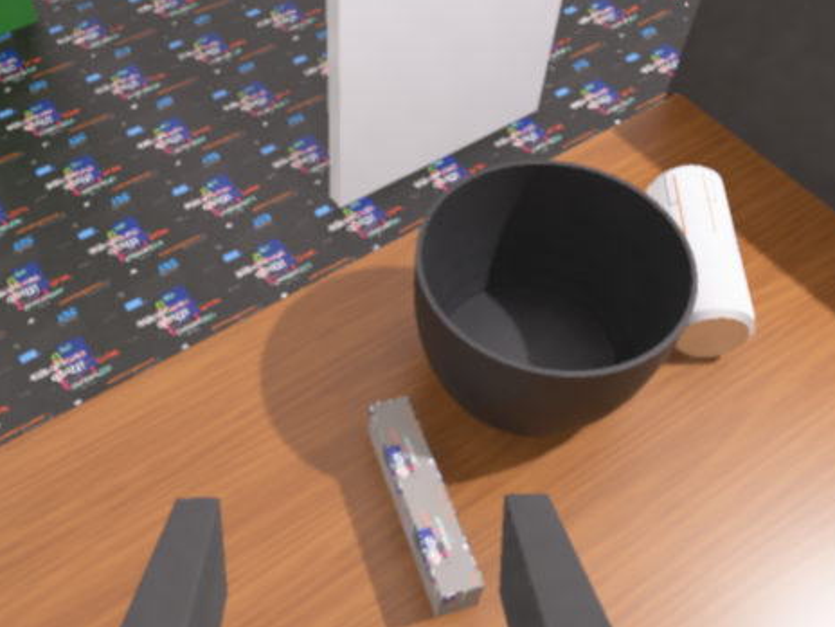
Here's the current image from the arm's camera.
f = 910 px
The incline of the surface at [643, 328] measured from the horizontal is 74 deg.
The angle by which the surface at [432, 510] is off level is 0 deg.
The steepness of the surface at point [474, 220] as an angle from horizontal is 84 deg.
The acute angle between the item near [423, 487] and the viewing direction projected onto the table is 25 deg.
